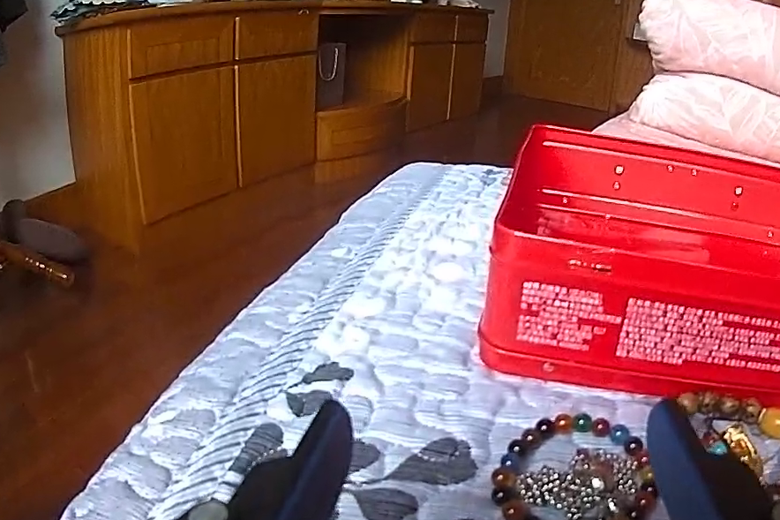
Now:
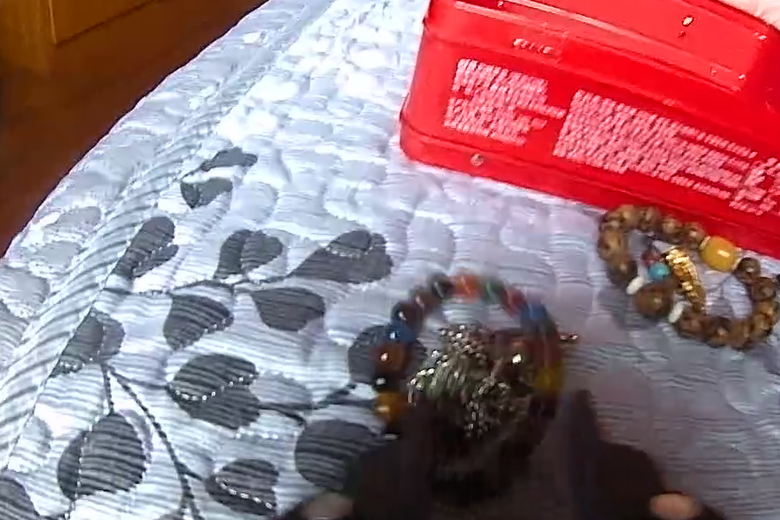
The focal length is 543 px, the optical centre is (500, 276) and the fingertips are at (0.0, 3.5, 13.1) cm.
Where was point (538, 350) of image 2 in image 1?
out of view
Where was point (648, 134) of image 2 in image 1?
[698, 327]
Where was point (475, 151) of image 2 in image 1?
[546, 359]
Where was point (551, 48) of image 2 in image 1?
[603, 264]
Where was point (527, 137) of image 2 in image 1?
[590, 343]
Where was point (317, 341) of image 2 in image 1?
out of view
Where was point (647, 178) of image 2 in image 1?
[703, 365]
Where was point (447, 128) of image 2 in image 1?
[520, 341]
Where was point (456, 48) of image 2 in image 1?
[520, 271]
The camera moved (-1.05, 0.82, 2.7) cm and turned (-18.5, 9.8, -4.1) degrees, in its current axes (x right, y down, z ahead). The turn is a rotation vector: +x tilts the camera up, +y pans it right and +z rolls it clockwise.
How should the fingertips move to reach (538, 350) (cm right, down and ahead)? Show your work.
Match in image 1: out of view, so can't triangulate
Depth ≈ 15.0 cm
Right of the camera = (x - centre x) × depth / focal length = (538 - 500) × 15.0 / 543 = 1.0 cm
Down from the camera = (y - centre y) × depth / focal length = (350 - 276) × 15.0 / 543 = 2.0 cm
From the fingertips = (right, down, depth) - fingertips = (1.0, 2.0, 15.0) - (0.0, 3.5, 13.1) = (1.0, -1.5, 1.9) cm
Would the fingertips close on that exact spot? no
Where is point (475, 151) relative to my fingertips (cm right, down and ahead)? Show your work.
Match in image 1: (546, 359)
Lens distortion: too large to triangulate
Depth ≈ 20.5 cm
Right of the camera = (x - centre x) × depth / focal length = (475 - 500) × 20.5 / 543 = -0.9 cm
Down from the camera = (y - centre y) × depth / focal length = (151 - 276) × 20.5 / 543 = -4.7 cm
From the fingertips = (right, down, depth) - fingertips = (-0.9, -4.7, 20.5) - (0.0, 3.5, 13.1) = (-0.9, -8.2, 7.4) cm
Would the fingertips close on that exact spot? no
